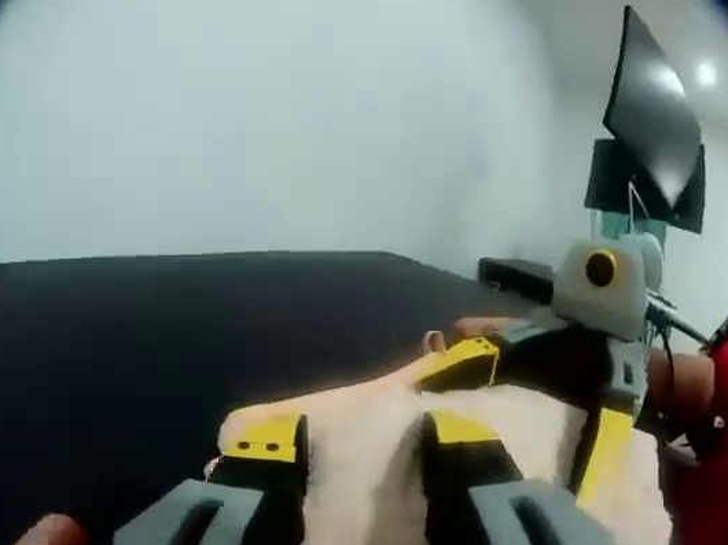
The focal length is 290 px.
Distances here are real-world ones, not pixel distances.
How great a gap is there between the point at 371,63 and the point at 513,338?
0.70m

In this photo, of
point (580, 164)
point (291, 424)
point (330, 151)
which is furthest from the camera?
point (580, 164)

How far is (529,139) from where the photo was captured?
118.8cm

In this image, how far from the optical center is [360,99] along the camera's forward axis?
1.983 feet

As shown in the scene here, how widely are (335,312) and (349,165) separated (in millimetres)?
452

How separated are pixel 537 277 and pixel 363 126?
97.3 cm

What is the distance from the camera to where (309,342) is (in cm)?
23.6

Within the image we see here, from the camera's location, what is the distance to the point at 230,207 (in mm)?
493

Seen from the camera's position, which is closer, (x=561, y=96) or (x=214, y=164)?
(x=214, y=164)

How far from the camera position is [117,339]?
0.524ft

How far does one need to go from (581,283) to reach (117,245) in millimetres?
604

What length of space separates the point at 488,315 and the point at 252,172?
48.2cm

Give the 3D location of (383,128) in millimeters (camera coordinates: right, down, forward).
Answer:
(51, -371, 681)

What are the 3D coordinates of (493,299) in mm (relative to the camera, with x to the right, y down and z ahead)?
(246, 50, 511)

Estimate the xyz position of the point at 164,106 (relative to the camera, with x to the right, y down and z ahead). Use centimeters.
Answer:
(-32.7, -28.0, 33.6)

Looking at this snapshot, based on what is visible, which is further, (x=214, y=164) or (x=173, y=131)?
(x=214, y=164)

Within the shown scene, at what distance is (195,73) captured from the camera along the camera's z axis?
34.7 cm

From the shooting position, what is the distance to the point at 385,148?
2.323 ft

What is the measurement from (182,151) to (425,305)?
467 millimetres

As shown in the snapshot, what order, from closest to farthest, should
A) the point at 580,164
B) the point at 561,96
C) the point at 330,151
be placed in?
the point at 330,151, the point at 561,96, the point at 580,164

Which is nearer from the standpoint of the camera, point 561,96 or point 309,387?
point 309,387

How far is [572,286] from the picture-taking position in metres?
0.18

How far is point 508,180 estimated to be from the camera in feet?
3.86
